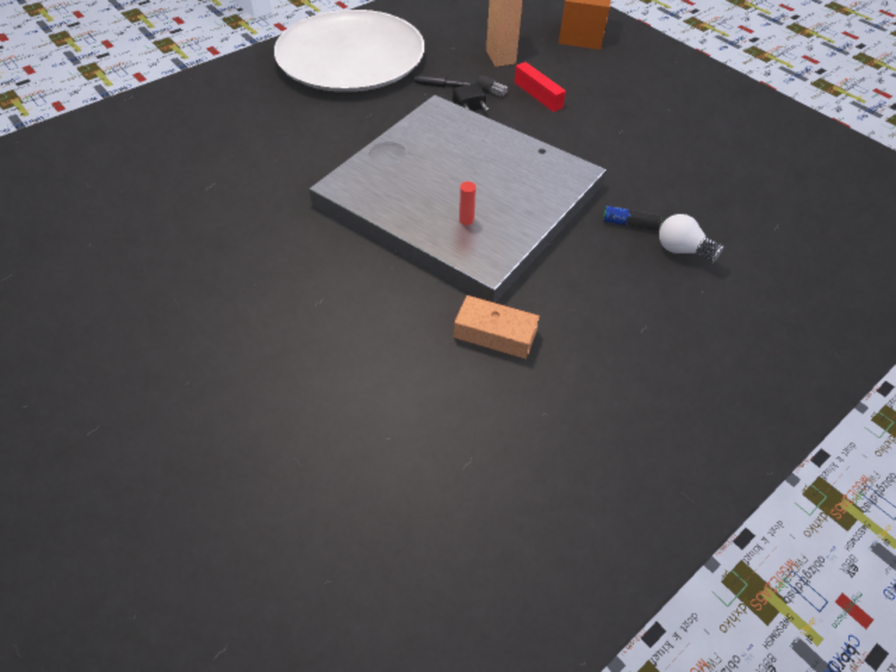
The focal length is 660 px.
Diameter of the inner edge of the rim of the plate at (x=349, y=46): 16.6 cm
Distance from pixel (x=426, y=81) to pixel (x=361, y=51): 10.2 cm
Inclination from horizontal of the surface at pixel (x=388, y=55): 0°
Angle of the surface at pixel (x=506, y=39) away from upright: 0°
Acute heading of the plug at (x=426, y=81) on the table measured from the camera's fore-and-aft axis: 81°
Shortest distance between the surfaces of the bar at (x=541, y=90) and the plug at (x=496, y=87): 2.3 cm
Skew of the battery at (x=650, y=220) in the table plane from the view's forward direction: 77°
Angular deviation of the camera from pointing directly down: 38°
